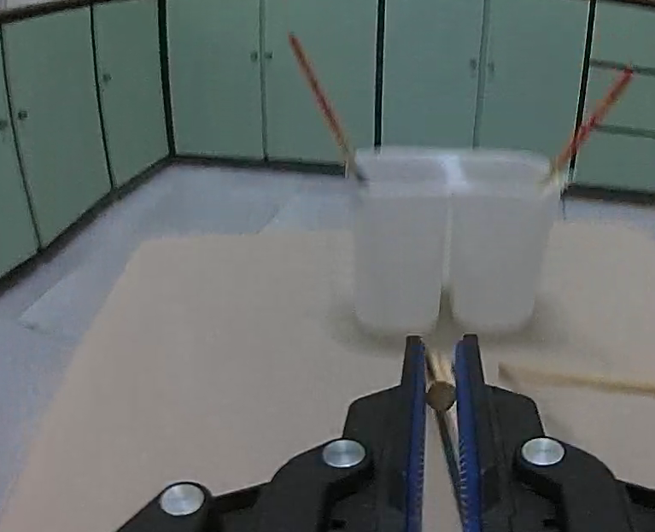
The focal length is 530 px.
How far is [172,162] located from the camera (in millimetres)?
2265

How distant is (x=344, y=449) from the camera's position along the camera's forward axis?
0.288ft

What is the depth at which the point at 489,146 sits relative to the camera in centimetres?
179.3

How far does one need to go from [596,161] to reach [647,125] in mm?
237

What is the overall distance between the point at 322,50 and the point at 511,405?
6.210 ft

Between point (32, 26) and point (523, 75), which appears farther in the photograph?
point (523, 75)

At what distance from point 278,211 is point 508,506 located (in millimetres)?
1748

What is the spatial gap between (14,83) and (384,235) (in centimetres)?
142.7

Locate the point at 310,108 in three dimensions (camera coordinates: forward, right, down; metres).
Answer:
(1.939, -0.077, -0.593)

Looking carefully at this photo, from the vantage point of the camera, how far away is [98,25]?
1587mm

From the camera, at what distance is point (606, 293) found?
0.42 meters

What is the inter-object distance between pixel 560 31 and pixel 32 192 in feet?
5.88

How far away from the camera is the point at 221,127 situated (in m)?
2.10

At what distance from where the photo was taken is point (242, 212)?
1807 mm

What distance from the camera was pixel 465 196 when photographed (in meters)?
0.33

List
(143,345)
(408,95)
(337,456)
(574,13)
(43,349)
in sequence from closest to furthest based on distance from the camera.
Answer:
(337,456) → (143,345) → (43,349) → (574,13) → (408,95)

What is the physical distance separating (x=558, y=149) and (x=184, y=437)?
1.75 metres

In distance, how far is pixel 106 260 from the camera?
60.85 inches

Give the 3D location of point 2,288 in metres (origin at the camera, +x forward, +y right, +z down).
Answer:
(1.400, -1.022, 0.093)

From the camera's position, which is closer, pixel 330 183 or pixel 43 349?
pixel 43 349

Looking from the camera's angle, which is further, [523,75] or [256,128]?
[256,128]

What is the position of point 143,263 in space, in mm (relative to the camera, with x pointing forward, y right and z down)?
(506, -186, 1)

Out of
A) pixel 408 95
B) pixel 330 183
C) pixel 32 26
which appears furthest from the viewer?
pixel 330 183
